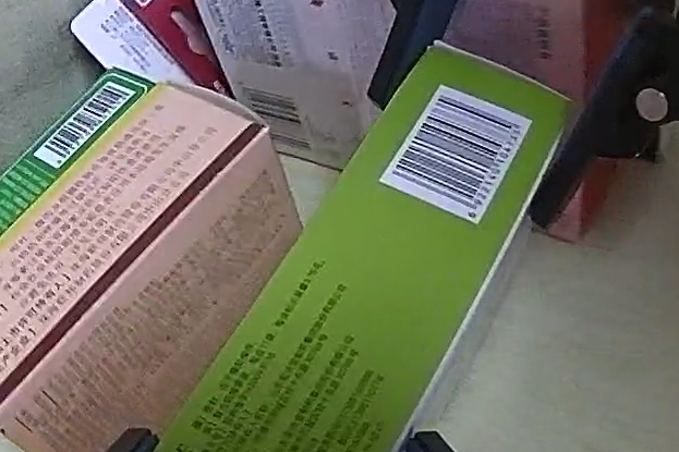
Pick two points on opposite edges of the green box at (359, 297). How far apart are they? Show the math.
Real size ≈ 4.1 cm
Edges: (289, 253), (458, 361)
Apparent size = √((458 - 289)² + (361 - 253)²) = 201 px
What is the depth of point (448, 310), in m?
0.159
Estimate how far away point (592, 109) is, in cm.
15.9
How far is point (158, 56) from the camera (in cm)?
29.1
